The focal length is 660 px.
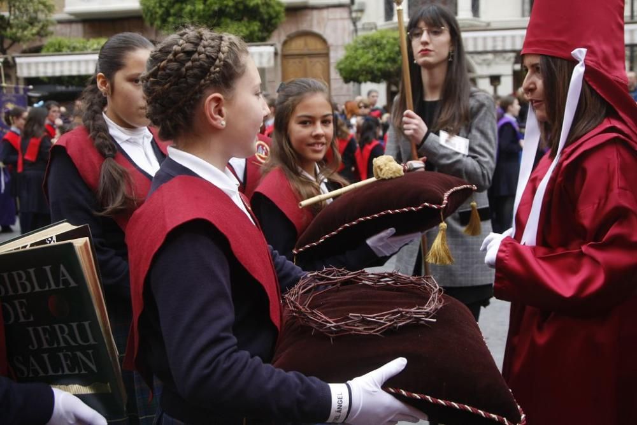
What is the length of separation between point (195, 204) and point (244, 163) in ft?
5.48

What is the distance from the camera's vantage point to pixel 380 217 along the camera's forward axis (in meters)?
2.19

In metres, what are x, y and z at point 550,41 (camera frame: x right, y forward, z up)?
(0.70, 2.00, 0.51)

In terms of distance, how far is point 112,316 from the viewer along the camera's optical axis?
2.37 meters

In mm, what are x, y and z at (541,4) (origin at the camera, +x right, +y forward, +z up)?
(691, 2057, 644)

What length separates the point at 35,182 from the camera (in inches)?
319

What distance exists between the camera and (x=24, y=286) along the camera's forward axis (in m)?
1.48

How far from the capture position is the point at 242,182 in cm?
295

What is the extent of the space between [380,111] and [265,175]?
11804 millimetres

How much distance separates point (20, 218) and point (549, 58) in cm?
810

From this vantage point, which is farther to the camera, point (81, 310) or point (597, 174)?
point (597, 174)

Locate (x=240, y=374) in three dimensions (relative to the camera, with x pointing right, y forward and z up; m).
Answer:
(-0.15, 1.28, -0.31)

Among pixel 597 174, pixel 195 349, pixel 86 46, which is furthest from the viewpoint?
pixel 86 46

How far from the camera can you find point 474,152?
2.83 m

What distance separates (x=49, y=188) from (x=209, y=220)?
1.21 metres

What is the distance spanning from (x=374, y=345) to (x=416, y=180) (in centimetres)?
98

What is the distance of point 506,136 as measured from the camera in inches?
323

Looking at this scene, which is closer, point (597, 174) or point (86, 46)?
point (597, 174)

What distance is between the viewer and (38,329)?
152cm

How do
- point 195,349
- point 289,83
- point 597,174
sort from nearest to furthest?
point 195,349, point 597,174, point 289,83

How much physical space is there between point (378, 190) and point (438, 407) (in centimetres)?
102

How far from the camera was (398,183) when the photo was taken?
2236 millimetres

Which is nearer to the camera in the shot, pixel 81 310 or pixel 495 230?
pixel 81 310
